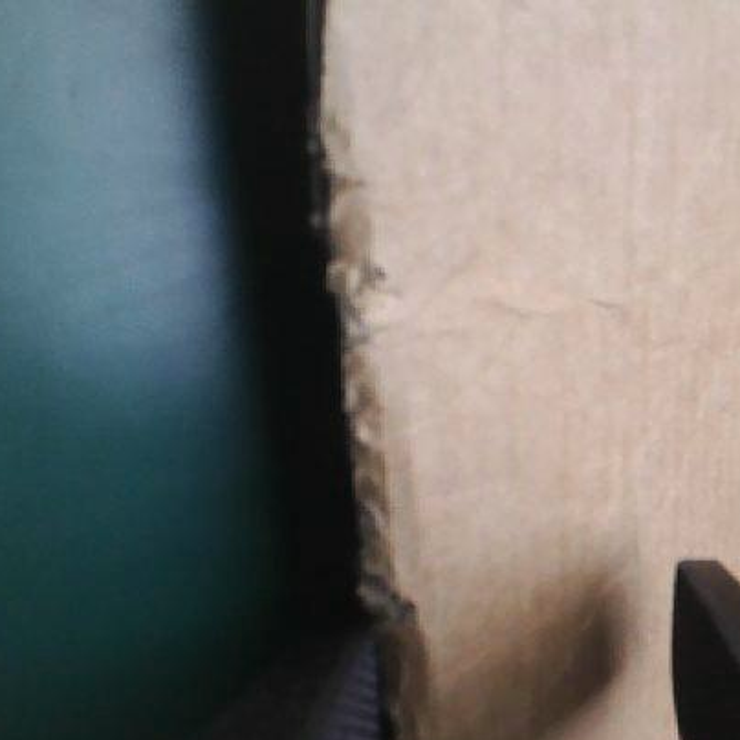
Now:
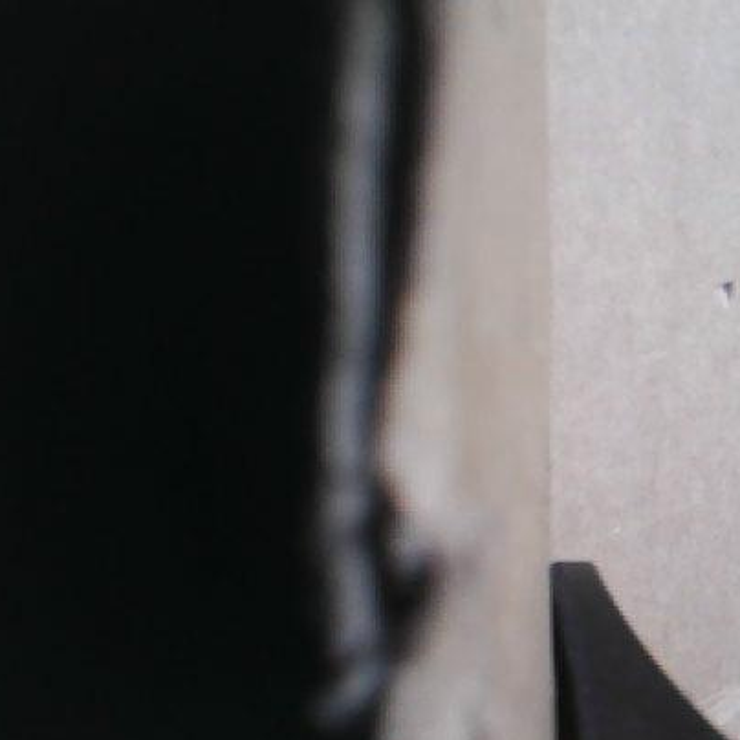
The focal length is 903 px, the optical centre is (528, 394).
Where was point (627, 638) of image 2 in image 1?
on the gripper
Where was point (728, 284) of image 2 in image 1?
out of view
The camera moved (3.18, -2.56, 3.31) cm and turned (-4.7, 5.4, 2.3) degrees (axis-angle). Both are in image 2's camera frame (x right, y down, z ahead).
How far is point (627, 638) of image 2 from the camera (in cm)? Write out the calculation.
In image 1: it moves with the camera, so can't triangulate
Depth ≈ 9.5 cm
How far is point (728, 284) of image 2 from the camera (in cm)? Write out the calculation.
In image 1: out of view, so can't triangulate
Depth ≈ 16.0 cm
